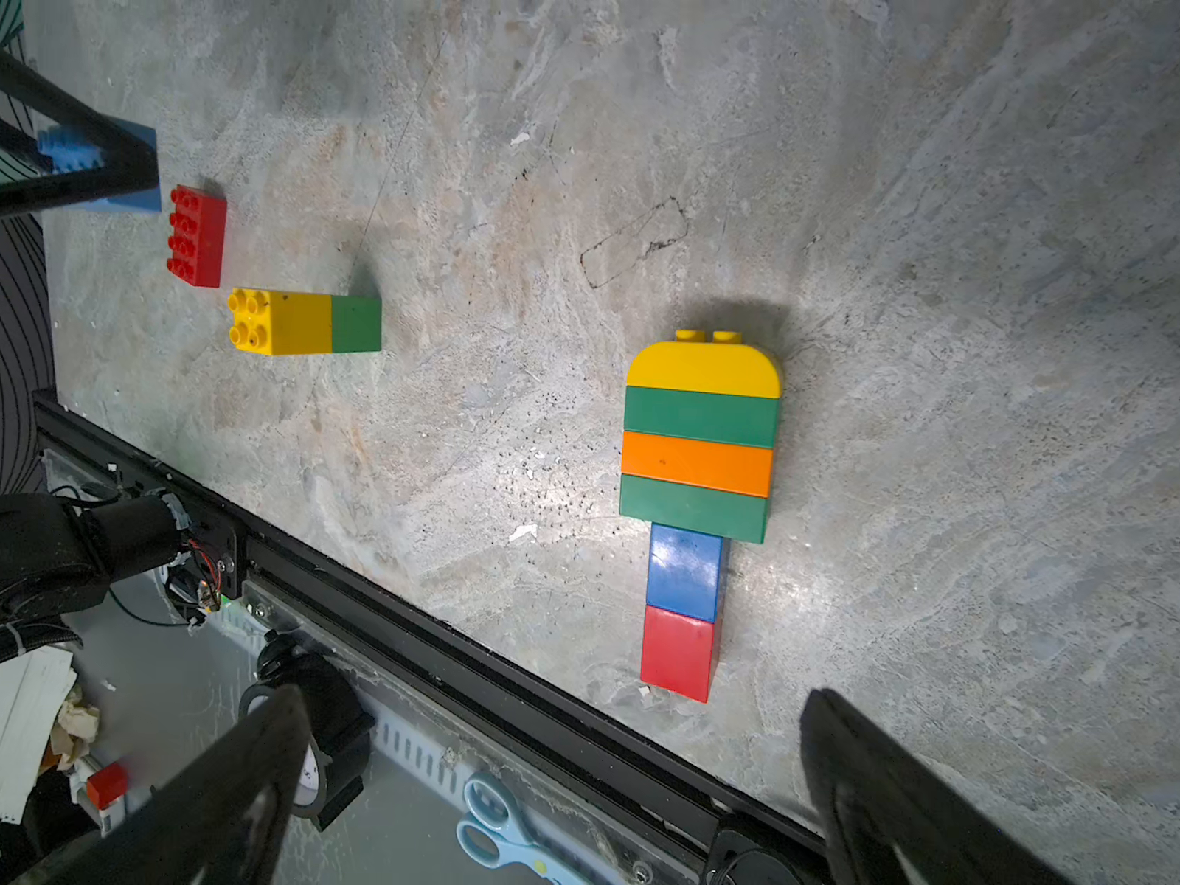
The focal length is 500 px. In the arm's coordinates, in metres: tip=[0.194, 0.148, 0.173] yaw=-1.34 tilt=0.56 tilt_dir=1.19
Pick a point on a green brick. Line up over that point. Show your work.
Green brick: pixel (693, 508)
Going straight down, the gripper lands at: (695, 516)
Offset right in the picture ≈ -0.001 m
Offset up in the picture ≈ 0.003 m
Picture right, in the arm's axes = (cos(yaw), sin(yaw)) = (cos(-1.34), sin(-1.34)) = (0.229, -0.973)
Picture up, in the arm's axes = (-sin(yaw), cos(yaw)) = (0.973, 0.229)
Move = offset right × picture right + offset up × picture up = -0.001 × (0.229, -0.973) + 0.003 × (0.973, 0.229) = (0.003, 0.002) m
Target = tip + move = (0.194, 0.148) + (0.003, 0.002) = (0.197, 0.150) m
Distance to move = √(0.003² + 0.002²) = 0.004 m
Lined up before moving (within 0.02 m)? 0.004 < 0.02, so yes
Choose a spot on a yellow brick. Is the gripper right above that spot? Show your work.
Yellow brick: pixel (280, 321)
Going straight down, the gripper lands at: (695, 516)
Offset right in the picture ≈ -0.215 m
Offset up in the picture ≈ 0.081 m
Picture right, in the arm's axes = (cos(yaw), sin(yaw)) = (cos(-1.34), sin(-1.34)) = (0.229, -0.973)
Picture up, in the arm's axes = (-sin(yaw), cos(yaw)) = (0.973, 0.229)
Move = offset right × picture right + offset up × picture up = -0.215 × (0.229, -0.973) + 0.081 × (0.973, 0.229) = (0.030, 0.228) m
Target = tip + move = (0.194, 0.148) + (0.030, 0.228) = (0.224, 0.376) m
Distance to move = √(0.030² + 0.228²) = 0.230 m
Lined up (within 0.02 m)? 0.230 ≥ 0.02, so no
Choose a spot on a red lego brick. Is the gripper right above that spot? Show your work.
Red lego brick: pixel (197, 219)
Going straight down, the gripper lands at: (695, 516)
Offset right in the picture ≈ -0.374 m
Offset up in the picture ≈ 0.157 m
Picture right, in the arm's axes = (cos(yaw), sin(yaw)) = (cos(-1.34), sin(-1.34)) = (0.229, -0.973)
Picture up, in the arm's axes = (-sin(yaw), cos(yaw)) = (0.973, 0.229)
Move = offset right × picture right + offset up × picture up = -0.374 × (0.229, -0.973) + 0.157 × (0.973, 0.229) = (0.067, 0.400) m
Target = tip + move = (0.194, 0.148) + (0.067, 0.400) = (0.261, 0.548) m
Distance to move = √(0.067² + 0.400²) = 0.406 m
Lined up (within 0.02 m)? 0.406 ≥ 0.02, so no
